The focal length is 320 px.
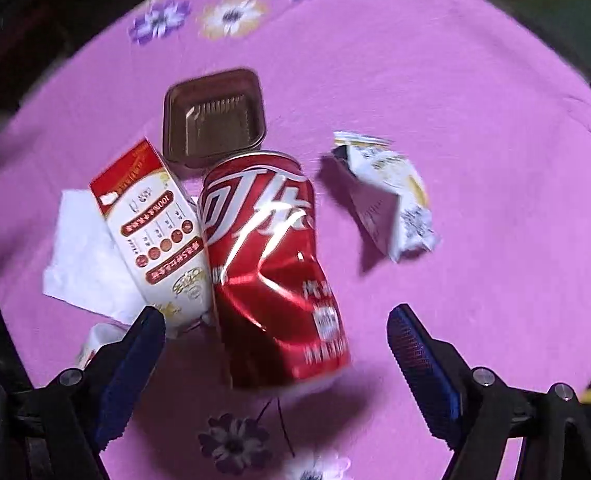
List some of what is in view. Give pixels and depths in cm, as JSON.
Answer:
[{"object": "dented can", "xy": [270, 260], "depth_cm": 13.0}]

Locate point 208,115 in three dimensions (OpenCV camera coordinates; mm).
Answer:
(-65, -95, 226)

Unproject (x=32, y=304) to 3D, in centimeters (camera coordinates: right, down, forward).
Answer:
(-22.2, 5.8, 20.2)

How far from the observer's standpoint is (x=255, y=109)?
0.661 ft

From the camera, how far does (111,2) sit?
102.7 cm

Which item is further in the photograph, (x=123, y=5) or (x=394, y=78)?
(x=123, y=5)

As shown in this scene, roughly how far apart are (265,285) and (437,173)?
149 mm

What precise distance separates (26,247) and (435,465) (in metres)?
0.368

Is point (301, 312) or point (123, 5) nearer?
point (301, 312)

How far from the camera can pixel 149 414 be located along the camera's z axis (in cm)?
18.1

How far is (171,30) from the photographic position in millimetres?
255

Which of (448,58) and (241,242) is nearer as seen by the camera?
(241,242)

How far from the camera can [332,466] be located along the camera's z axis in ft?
0.552

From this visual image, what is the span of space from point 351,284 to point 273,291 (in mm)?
79

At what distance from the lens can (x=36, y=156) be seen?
0.769ft

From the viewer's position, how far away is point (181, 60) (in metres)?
0.243

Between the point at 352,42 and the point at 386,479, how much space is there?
0.332 metres

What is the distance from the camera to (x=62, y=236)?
21.0cm
